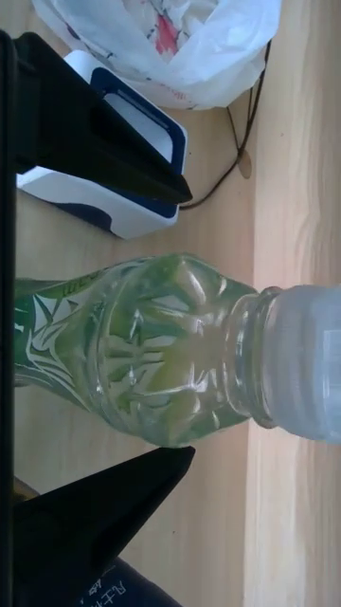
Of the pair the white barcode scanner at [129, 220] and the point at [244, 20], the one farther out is the point at [244, 20].
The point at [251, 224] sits 497 mm from the camera.
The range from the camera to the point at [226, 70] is 323 mm.
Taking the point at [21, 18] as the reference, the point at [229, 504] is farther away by 193 mm.
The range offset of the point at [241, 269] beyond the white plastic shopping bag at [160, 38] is 116 mm.
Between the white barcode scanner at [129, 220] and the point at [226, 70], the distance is 212 mm.
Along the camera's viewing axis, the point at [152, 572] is 323 mm out.
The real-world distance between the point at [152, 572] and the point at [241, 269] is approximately 384 mm.
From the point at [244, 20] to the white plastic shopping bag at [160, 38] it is 95 mm.
